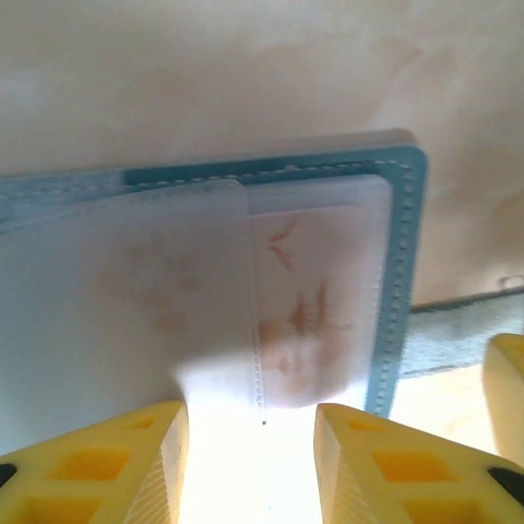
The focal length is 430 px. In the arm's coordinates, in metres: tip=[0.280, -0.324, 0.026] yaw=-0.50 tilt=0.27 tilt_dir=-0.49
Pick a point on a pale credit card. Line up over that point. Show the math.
Pale credit card: at (314, 284)
Going straight down, the gripper lands at: (241, 396)
Offset right in the image ≈ 0.017 m
Offset up in the image ≈ 0.027 m
Image right, in the arm's axes = (cos(yaw), sin(yaw)) = (cos(-0.50), sin(-0.50)) = (0.878, -0.479)
Image up, in the arm's axes = (-sin(yaw), cos(yaw)) = (0.479, 0.878)
Move = offset right * image right + offset up * image up = 0.017 * (0.878, -0.479) + 0.027 * (0.479, 0.878) = (0.028, 0.016) m
Goal = tip + move = (0.280, -0.324) + (0.028, 0.016) = (0.308, -0.308) m
Distance to move = sqrt(0.028^2 + 0.016^2) = 0.032 m
Lined up to begin with (within 0.02 m)? 0.032 >= 0.02, so no
